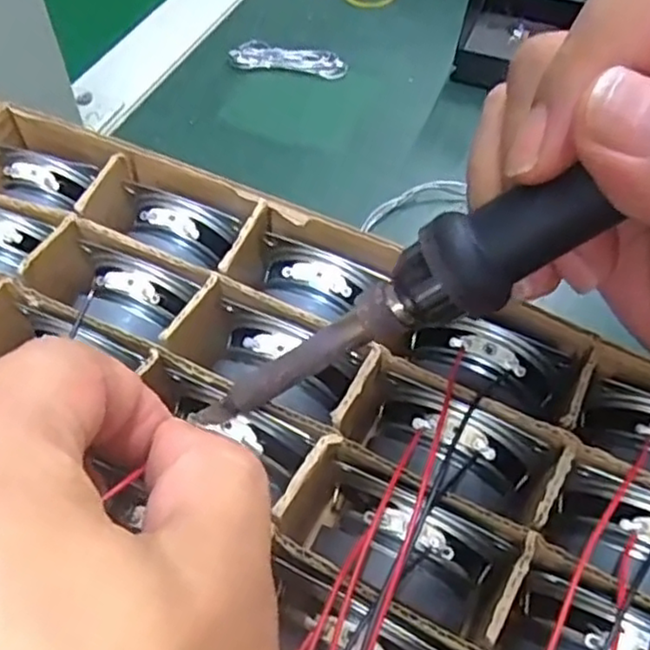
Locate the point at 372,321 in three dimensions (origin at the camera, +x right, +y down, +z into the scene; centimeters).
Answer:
(1.1, -0.1, 15.3)

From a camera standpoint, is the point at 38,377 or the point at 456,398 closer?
the point at 38,377

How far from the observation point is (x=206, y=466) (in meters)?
0.140

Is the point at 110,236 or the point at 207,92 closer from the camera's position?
the point at 110,236

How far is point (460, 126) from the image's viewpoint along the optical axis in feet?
1.160

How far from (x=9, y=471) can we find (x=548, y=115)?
4.29 inches

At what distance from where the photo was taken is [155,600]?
0.098 m

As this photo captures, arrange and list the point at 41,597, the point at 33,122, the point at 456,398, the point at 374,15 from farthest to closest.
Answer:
the point at 374,15, the point at 33,122, the point at 456,398, the point at 41,597

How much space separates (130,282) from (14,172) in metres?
0.070

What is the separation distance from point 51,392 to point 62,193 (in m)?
0.146

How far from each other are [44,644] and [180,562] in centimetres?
2.7

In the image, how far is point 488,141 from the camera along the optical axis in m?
0.162

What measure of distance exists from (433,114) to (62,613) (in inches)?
12.09

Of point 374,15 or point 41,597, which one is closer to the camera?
point 41,597

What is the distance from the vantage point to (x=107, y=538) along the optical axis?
100 mm

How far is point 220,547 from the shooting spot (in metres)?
0.120

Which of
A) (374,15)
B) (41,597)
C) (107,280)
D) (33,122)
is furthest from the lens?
(374,15)

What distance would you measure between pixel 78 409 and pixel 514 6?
35.8 cm

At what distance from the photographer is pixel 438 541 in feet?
0.552

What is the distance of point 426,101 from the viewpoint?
34.6 cm

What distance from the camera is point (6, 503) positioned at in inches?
3.68

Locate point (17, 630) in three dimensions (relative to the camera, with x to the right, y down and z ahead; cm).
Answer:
(-3.8, 3.8, 8.6)

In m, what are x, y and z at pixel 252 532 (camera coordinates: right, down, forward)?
(-0.014, 0.039, 0.131)
